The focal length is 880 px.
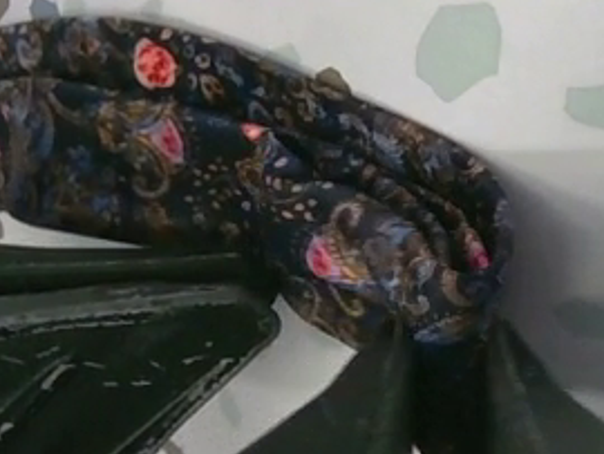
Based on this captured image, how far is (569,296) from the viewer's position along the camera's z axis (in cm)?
14.1

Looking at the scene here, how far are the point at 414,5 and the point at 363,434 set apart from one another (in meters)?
0.081

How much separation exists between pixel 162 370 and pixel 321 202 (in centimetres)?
4.3

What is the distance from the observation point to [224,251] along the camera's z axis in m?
0.179

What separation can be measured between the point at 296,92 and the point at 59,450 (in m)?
0.078

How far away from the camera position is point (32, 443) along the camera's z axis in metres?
0.166

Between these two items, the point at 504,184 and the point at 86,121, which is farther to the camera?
the point at 86,121

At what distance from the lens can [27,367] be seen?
159mm

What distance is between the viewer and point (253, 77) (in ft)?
0.579

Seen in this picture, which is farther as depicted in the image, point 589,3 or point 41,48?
point 41,48

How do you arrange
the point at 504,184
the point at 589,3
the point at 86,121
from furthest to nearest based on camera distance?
the point at 86,121 → the point at 504,184 → the point at 589,3

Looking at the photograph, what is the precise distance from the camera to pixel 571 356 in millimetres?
144

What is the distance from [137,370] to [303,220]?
0.133ft

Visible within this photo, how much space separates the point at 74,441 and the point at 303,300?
0.159ft

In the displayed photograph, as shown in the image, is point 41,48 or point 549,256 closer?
point 549,256

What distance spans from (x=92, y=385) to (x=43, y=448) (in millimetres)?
16

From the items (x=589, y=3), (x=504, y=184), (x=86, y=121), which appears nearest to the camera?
(x=589, y=3)

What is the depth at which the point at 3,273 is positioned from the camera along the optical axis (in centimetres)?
17.4

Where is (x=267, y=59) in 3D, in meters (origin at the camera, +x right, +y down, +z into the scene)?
(-0.006, -0.033, 0.178)

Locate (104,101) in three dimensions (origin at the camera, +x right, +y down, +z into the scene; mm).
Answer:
(-42, -27, 204)

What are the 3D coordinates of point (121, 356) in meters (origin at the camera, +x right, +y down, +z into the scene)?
(-0.031, 0.023, 0.162)

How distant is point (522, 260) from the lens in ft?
0.479

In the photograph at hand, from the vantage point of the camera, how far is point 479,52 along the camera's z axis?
0.140 meters
